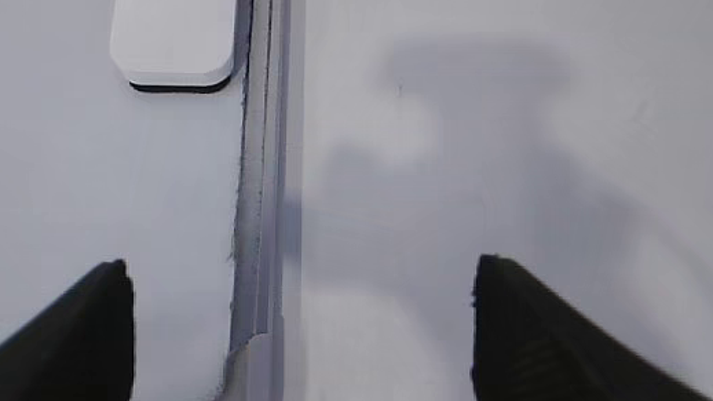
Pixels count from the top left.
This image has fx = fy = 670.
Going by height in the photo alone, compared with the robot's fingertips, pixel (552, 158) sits higher.
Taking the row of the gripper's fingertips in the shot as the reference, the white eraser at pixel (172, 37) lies above it.
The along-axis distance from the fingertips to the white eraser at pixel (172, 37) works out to 239 millimeters.
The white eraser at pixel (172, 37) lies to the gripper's left.
